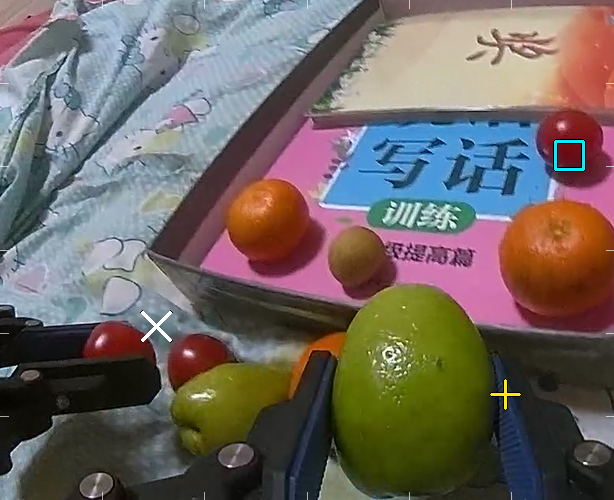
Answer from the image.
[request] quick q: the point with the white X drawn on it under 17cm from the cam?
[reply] no
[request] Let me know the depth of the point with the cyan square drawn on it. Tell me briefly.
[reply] About 17.9cm from the camera.
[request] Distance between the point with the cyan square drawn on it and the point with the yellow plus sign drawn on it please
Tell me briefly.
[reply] Approximately 13.1cm.
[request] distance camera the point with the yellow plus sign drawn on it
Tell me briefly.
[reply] About 9.3cm from the camera.
